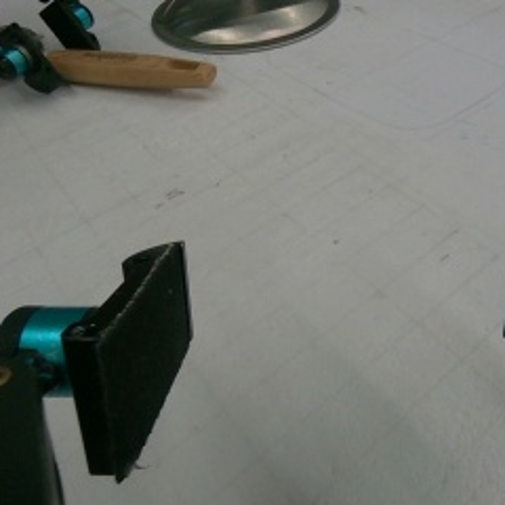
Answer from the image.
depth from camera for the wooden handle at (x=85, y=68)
About 28.5 cm

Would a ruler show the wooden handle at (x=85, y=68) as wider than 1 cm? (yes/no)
Yes

